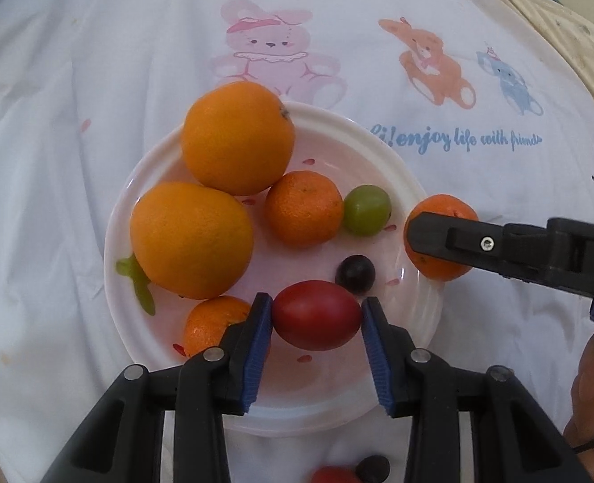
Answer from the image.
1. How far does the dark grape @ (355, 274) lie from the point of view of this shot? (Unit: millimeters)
About 154 millimeters.
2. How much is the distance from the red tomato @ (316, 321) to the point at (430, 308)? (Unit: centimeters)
About 8.1 centimeters.
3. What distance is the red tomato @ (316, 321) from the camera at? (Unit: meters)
About 0.108 meters.
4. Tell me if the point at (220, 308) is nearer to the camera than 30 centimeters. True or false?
True.
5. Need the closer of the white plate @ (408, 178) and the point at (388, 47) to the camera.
The white plate @ (408, 178).
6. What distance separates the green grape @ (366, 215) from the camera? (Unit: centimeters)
About 15.7 centimeters.
